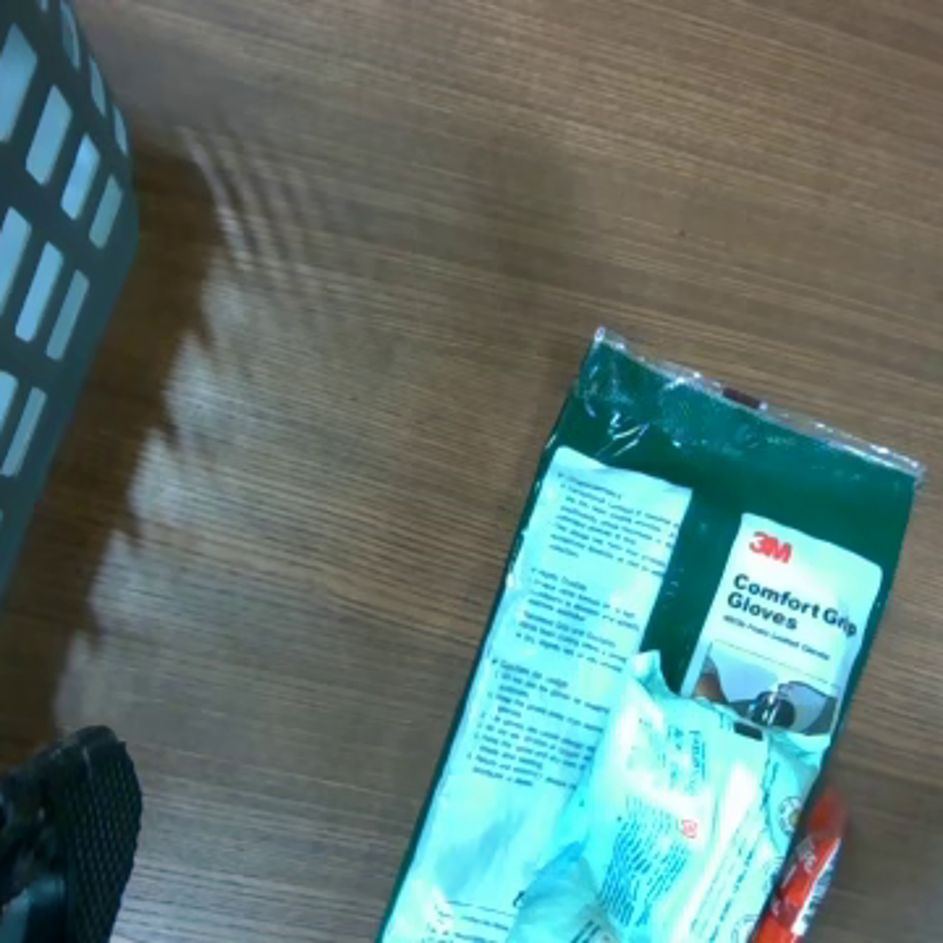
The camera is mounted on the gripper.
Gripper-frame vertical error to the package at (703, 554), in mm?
Down: 85 millimeters.

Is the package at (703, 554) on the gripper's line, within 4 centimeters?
No.

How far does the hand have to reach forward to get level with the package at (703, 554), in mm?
186 millimeters.

